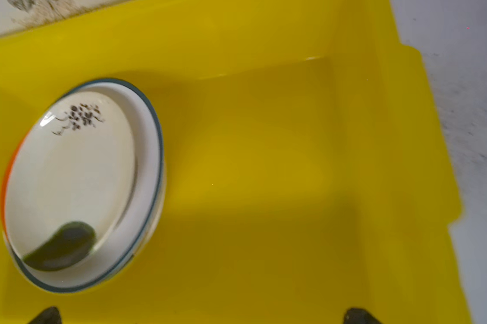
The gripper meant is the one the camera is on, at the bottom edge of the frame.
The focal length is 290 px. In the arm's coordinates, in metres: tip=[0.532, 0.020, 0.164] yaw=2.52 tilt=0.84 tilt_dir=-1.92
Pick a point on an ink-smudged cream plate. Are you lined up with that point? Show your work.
Ink-smudged cream plate: pixel (84, 182)
Where the gripper would land if lowered straight down: (251, 289)
Gap right in the picture ≈ -0.132 m
Gap up in the picture ≈ 0.080 m
Picture right, in the arm's axes = (cos(yaw), sin(yaw)) = (cos(2.52), sin(2.52)) = (-0.813, 0.582)
Picture up, in the arm's axes = (-sin(yaw), cos(yaw)) = (-0.582, -0.813)
Move = gap right * picture right + gap up * picture up = -0.132 * (-0.813, 0.582) + 0.080 * (-0.582, -0.813) = (0.061, -0.142) m
Goal = tip + move = (0.532, 0.020) + (0.061, -0.142) = (0.593, -0.122) m
Distance to move = sqrt(0.061^2 + (-0.142)^2) = 0.155 m
Lined up (within 0.02 m)? 0.155 >= 0.02, so no
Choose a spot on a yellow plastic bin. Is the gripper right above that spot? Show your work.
Yellow plastic bin: pixel (312, 207)
Where the gripper would land if lowered straight down: (251, 289)
Gap right in the picture ≈ 0.051 m
Gap up in the picture ≈ 0.057 m
Picture right, in the arm's axes = (cos(yaw), sin(yaw)) = (cos(2.52), sin(2.52)) = (-0.813, 0.582)
Picture up, in the arm's axes = (-sin(yaw), cos(yaw)) = (-0.582, -0.813)
Move = gap right * picture right + gap up * picture up = 0.051 * (-0.813, 0.582) + 0.057 * (-0.582, -0.813) = (-0.075, -0.017) m
Goal = tip + move = (0.532, 0.020) + (-0.075, -0.017) = (0.457, 0.003) m
Distance to move = sqrt((-0.075)^2 + (-0.017)^2) = 0.077 m
Lined up (within 0.02 m)? 0.077 >= 0.02, so no
